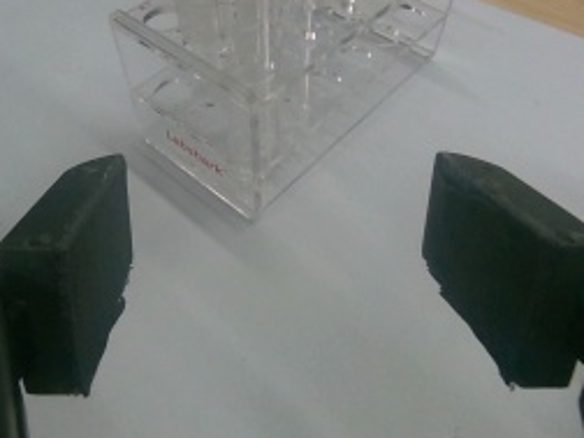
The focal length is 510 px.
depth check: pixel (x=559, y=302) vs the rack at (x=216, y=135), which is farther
The rack at (x=216, y=135)

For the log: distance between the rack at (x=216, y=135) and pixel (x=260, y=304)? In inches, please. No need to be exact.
Roughly 3 in

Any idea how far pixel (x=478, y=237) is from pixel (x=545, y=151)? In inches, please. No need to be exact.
Roughly 8 in

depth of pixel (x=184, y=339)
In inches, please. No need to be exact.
Roughly 8 in

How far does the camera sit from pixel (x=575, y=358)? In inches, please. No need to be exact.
Roughly 3 in

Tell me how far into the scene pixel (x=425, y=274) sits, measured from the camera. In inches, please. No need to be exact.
Roughly 9 in

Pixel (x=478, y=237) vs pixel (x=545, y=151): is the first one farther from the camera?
No

